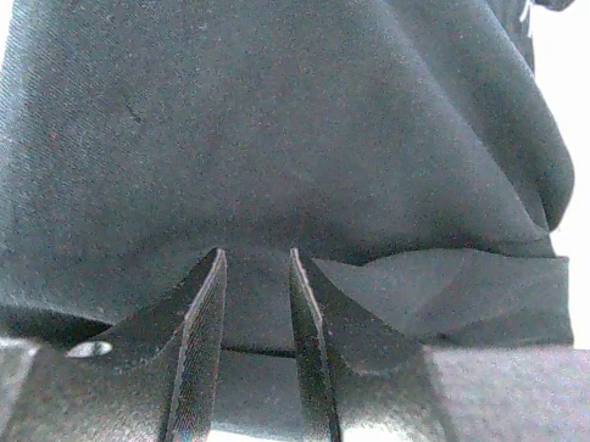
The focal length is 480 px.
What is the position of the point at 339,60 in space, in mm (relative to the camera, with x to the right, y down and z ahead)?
(17, -61, 179)

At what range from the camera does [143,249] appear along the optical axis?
0.152 metres

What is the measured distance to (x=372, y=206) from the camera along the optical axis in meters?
0.212

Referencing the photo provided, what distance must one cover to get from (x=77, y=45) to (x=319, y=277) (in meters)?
0.089

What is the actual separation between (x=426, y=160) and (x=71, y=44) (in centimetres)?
15.2

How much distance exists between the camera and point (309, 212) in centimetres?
19.4

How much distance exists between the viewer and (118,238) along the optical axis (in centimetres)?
14.5

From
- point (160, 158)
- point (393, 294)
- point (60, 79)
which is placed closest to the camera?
point (60, 79)

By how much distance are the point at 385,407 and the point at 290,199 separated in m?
0.142

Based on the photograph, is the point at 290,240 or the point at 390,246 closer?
the point at 290,240

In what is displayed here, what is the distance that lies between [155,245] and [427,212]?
0.429 feet

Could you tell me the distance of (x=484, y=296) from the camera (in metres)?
0.251

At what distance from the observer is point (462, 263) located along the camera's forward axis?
9.69 inches

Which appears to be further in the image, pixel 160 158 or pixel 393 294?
pixel 393 294

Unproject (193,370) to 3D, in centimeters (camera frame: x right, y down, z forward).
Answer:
(-1.8, 2.6, 8.2)

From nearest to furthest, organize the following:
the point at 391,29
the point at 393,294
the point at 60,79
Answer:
the point at 60,79
the point at 391,29
the point at 393,294

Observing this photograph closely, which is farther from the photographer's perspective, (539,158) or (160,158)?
(539,158)

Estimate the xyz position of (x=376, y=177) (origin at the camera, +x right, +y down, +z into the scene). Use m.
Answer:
(0.035, -0.019, 0.208)

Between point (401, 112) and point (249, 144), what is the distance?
71 millimetres

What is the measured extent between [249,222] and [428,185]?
0.091 meters

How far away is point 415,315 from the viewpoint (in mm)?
221

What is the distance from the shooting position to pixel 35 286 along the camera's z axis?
129 millimetres

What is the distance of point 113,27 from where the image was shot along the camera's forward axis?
0.128 m
